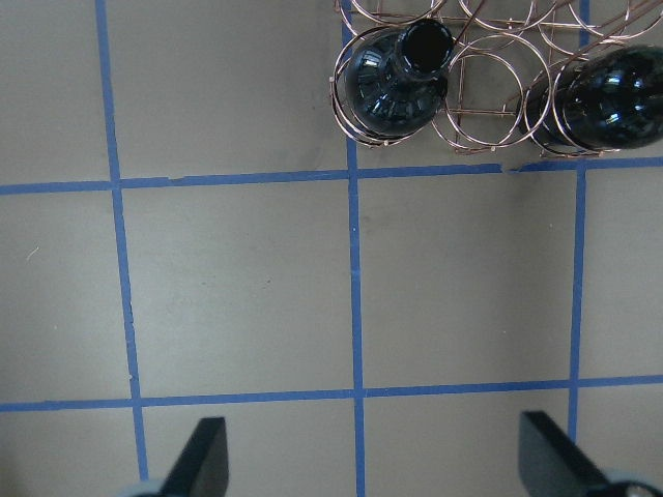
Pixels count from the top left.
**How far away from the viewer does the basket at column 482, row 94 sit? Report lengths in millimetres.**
482 millimetres

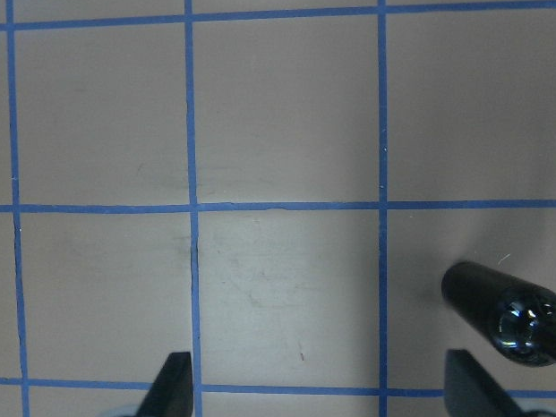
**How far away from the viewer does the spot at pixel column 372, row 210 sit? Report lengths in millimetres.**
513 millimetres

